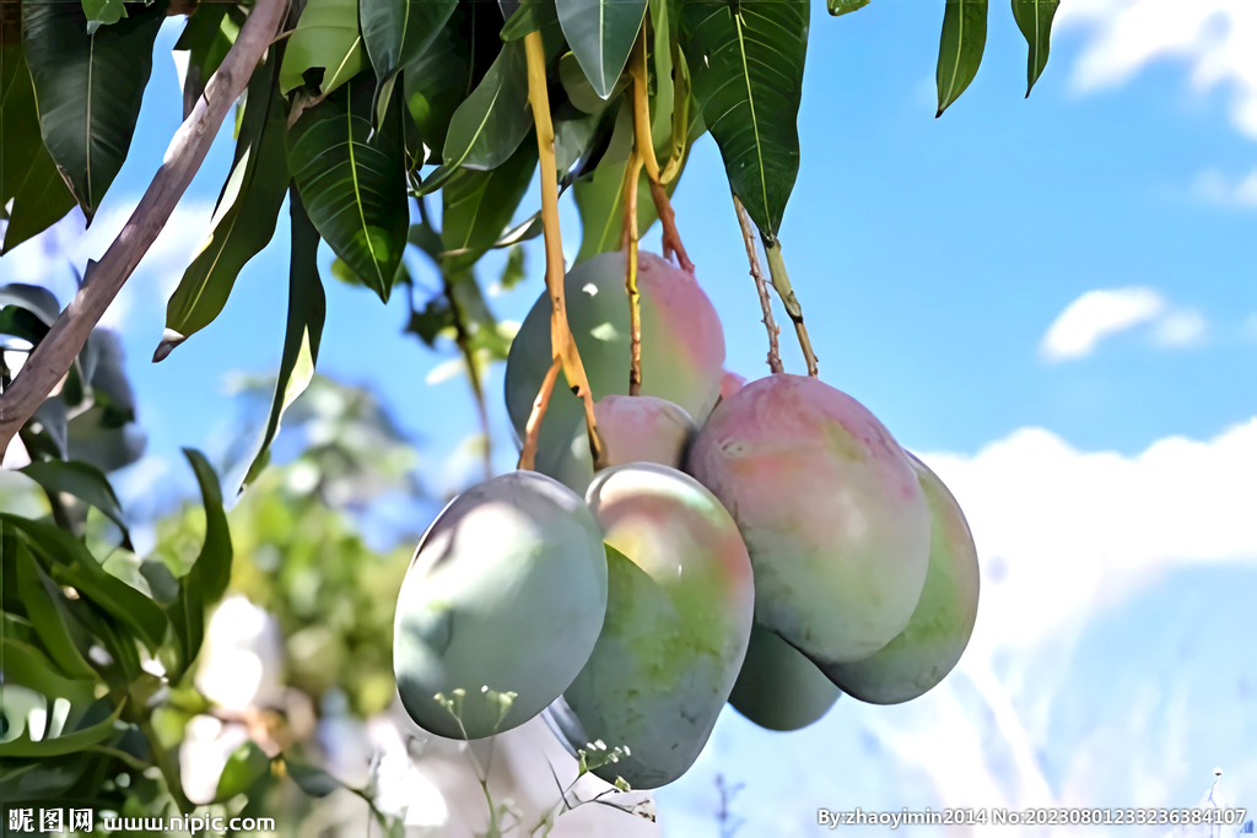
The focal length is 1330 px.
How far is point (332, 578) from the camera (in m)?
0.70
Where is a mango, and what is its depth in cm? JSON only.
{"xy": [662, 621], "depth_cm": 46.2}
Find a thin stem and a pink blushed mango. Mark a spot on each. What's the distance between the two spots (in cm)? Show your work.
Thin stem: pixel (555, 258), depth ~ 51.6 cm
Pink blushed mango: pixel (819, 513), depth ~ 48.9 cm
Difference across the image ~ 13.8 cm
Depth difference = 51.6 - 48.9 = 2.7 cm
Distance = sqrt(difference across the image**2 + depth difference**2) = sqrt(13.8**2 + 2.7**2) = 14.1 cm
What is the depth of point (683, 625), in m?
0.46
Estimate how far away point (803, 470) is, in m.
0.50
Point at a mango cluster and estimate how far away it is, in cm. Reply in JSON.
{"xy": [680, 549], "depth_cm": 46.7}
